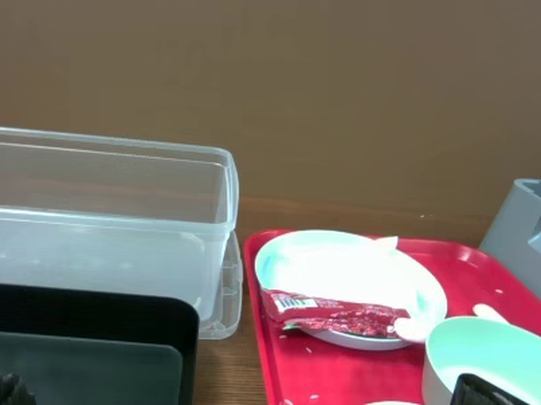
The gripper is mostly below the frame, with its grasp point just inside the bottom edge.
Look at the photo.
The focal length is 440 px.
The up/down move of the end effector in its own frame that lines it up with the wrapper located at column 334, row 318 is 138 mm down.
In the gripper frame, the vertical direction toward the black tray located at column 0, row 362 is down.
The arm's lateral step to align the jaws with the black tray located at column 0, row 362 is 172 mm to the left.
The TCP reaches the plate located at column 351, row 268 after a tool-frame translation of 118 mm to the right, 161 mm down and 341 mm forward.
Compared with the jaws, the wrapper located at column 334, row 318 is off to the right.
